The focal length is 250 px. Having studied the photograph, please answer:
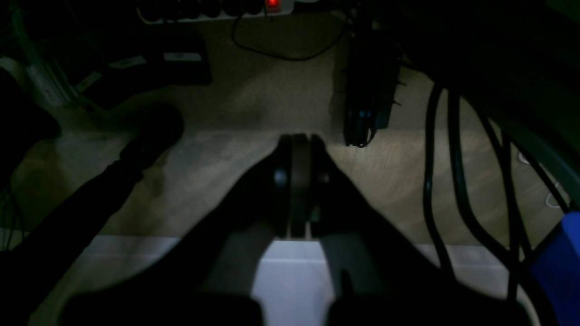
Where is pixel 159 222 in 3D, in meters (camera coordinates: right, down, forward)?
(-0.617, 0.259, 1.116)

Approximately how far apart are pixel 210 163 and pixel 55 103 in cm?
45.6

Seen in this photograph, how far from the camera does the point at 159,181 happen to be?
94.7cm

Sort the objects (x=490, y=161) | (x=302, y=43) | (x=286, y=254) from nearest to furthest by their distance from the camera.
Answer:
(x=302, y=43)
(x=490, y=161)
(x=286, y=254)

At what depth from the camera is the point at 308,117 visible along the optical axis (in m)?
0.743

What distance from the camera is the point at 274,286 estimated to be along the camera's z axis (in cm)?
112.6

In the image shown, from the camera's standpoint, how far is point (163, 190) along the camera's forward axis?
98.0 cm

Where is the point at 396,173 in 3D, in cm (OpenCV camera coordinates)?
(36.3, 2.9, 87.9)

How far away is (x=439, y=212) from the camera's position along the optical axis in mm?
1024

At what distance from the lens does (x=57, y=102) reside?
0.685 metres

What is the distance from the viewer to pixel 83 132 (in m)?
0.809

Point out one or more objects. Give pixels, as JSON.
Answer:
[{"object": "red light", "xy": [272, 4]}]

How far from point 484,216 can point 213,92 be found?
1.149 meters

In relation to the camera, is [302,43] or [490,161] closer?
[302,43]

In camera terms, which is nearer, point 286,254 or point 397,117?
point 397,117

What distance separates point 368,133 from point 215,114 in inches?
18.01

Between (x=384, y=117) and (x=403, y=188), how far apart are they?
37.3 cm

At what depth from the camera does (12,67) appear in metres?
0.663
